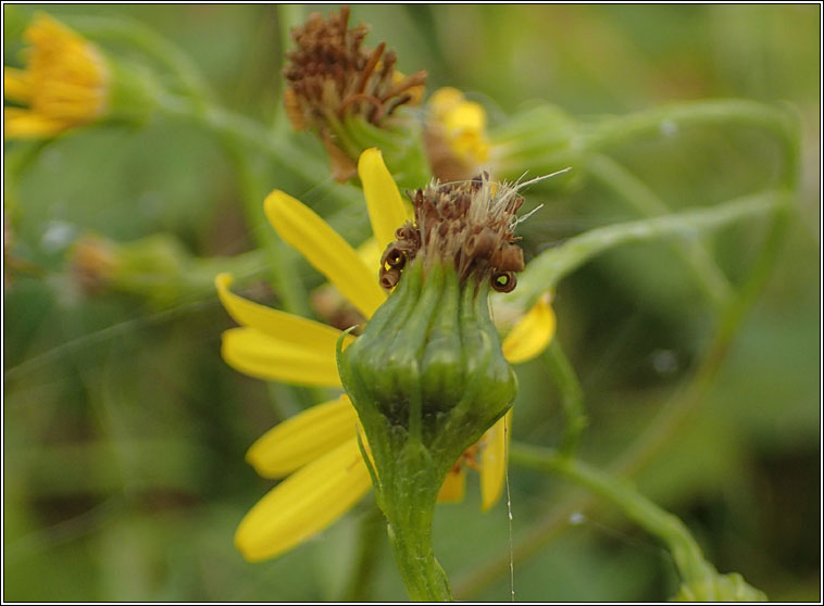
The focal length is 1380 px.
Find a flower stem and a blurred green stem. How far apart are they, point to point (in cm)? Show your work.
Flower stem: at (625, 503), depth ≈ 7.0 cm
Blurred green stem: at (633, 234), depth ≈ 7.2 cm
Offset in the image plane ≈ 1.4 cm
Depth offset = 7.2 - 7.0 = 0.2 cm
Straight-line distance = sqrt(offset in the image plane^2 + depth offset^2) = sqrt(1.4^2 + 0.2^2) = 1.4 cm
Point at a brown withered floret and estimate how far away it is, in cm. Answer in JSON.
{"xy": [461, 232], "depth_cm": 5.5}
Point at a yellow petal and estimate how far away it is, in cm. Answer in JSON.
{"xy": [277, 320], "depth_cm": 6.6}
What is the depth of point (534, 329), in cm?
6.5
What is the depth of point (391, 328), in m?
0.053
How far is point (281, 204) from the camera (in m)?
0.061
